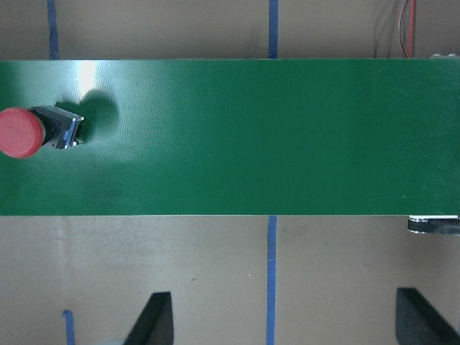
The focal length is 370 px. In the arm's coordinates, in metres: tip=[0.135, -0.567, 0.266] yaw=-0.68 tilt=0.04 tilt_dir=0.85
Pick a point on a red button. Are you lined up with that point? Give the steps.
Red button: at (21, 129)
Going straight down, the gripper lands at: (267, 211)
Gap right in the image ~ -0.199 m
Gap up in the image ~ 0.081 m
Image right, in the arm's axes = (cos(yaw), sin(yaw)) = (cos(-0.68), sin(-0.68)) = (0.778, -0.629)
Image up, in the arm's axes = (-sin(yaw), cos(yaw)) = (0.629, 0.778)
Move = gap right * image right + gap up * image up = -0.199 * (0.778, -0.629) + 0.081 * (0.629, 0.778) = (-0.104, 0.188) m
Goal = tip + move = (0.135, -0.567) + (-0.104, 0.188) = (0.031, -0.379) m
Length of the move = sqrt((-0.104)**2 + 0.188**2) = 0.215 m
Lined up (within 0.02 m)? 0.215 >= 0.02, so no
